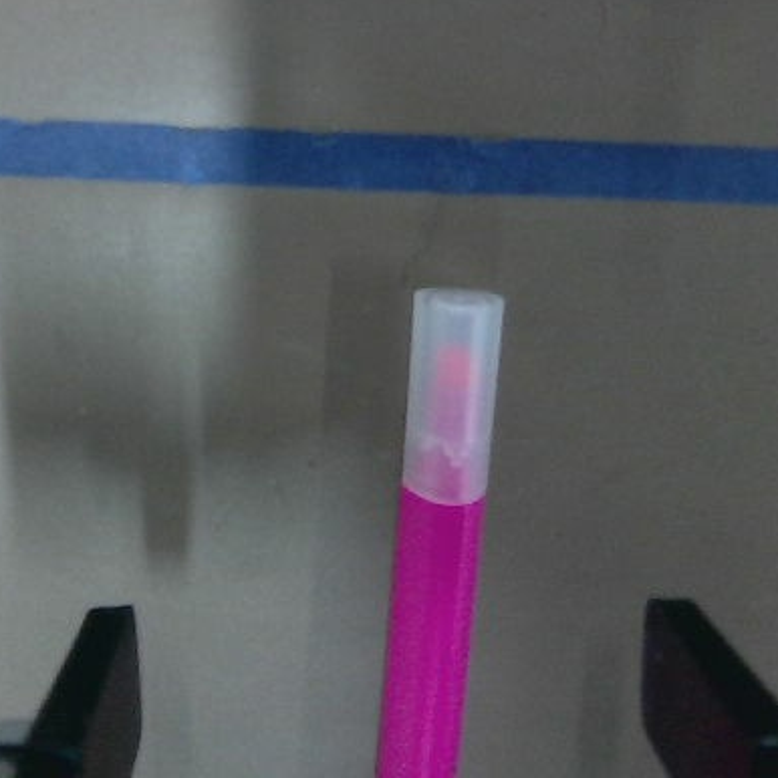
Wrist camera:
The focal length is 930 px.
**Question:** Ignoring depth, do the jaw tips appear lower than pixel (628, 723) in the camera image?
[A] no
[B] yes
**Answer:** A

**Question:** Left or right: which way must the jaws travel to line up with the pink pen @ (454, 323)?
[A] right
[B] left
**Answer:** A

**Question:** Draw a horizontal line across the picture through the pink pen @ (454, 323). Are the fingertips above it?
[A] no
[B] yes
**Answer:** A

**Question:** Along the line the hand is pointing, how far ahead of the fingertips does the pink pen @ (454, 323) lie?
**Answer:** 0.9 cm

